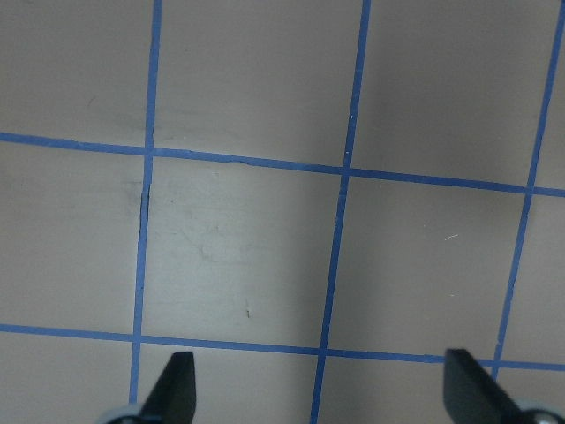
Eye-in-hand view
Prompt: what is distance of the surface at (246, 296) to the camera
Report lengths in centimeters. Answer in a sentence.
Response: The camera sees the surface at (246, 296) at a depth of 52.3cm.

Prompt: What is the true 3D distance from the surface at (35, 279) to the surface at (325, 316), in centimeters? Answer in a sentence.
Response: distance from the surface at (35, 279) to the surface at (325, 316) is roughly 36.6cm

Prompt: Depth reading at the surface at (3, 183), in centimeters? Answer in a sentence.
Response: Seen from the camera, the surface at (3, 183) lies at a depth of 48.5cm.

Prompt: What's the range from the camera to the surface at (204, 219), in centimeters? Answer in a sentence.
Response: The z-distance from the camera to the surface at (204, 219) is 50.6cm.

Prompt: What's the camera depth reading for the surface at (35, 279), in centimeters? Answer in a sentence.
Response: The photo places the surface at (35, 279) at a depth of 50.4cm.

